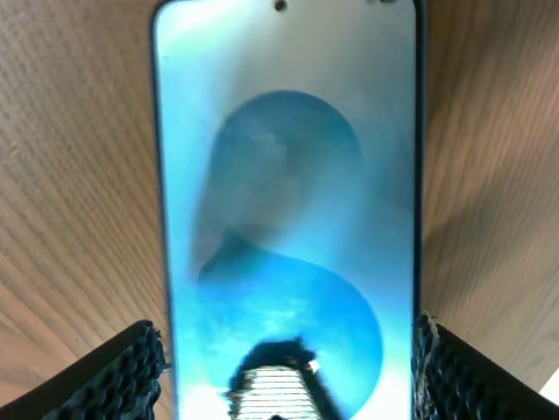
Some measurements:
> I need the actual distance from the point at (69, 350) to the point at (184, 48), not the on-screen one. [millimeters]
It's about 177 mm.
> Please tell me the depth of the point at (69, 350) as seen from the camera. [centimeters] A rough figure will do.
21 cm from the camera.
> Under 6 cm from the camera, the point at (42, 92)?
no
